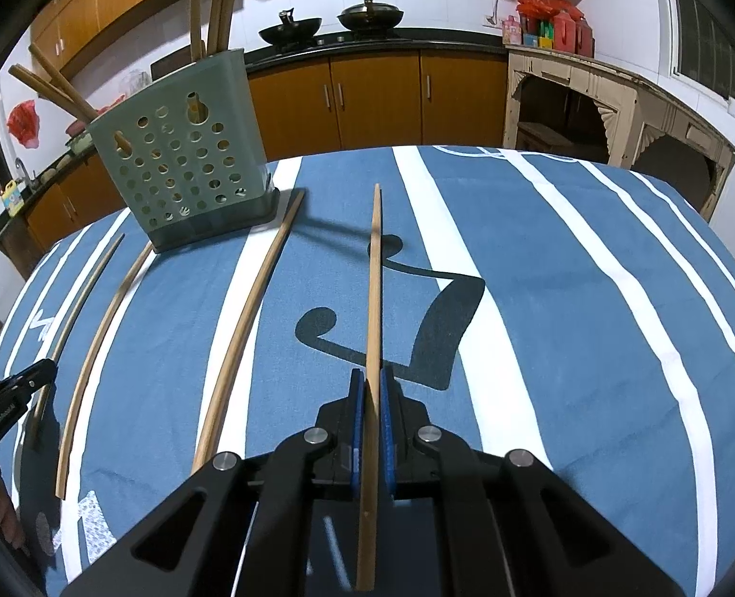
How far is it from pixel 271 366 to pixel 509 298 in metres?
0.136

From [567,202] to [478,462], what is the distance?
0.877 feet

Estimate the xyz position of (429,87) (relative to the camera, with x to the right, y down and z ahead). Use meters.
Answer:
(0.266, -0.930, 1.040)

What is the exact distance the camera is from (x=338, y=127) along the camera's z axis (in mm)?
1186

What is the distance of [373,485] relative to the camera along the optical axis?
0.098 metres

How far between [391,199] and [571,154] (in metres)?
1.042

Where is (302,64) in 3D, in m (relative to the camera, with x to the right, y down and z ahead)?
(-0.280, -0.988, 0.937)

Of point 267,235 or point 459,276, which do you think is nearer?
point 459,276

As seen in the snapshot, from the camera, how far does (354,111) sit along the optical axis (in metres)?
1.130

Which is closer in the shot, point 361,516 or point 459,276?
point 361,516

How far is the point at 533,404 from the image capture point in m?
0.115

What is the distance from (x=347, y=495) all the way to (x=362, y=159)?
1.014 feet

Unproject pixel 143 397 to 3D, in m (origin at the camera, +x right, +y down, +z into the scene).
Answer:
(-0.134, 0.058, 0.131)

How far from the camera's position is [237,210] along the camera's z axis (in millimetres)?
219

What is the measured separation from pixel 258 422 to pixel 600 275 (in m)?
0.233

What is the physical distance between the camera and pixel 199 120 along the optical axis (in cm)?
15.2

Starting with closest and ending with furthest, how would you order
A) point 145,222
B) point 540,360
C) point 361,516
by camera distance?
point 361,516
point 540,360
point 145,222

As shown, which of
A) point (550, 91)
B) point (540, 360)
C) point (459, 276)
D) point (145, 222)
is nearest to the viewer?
point (540, 360)

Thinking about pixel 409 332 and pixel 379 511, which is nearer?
pixel 379 511

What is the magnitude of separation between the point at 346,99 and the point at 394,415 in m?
1.351

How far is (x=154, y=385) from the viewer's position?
5.37 inches

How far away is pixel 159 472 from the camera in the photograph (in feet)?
0.337

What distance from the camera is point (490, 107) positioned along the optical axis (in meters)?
1.086
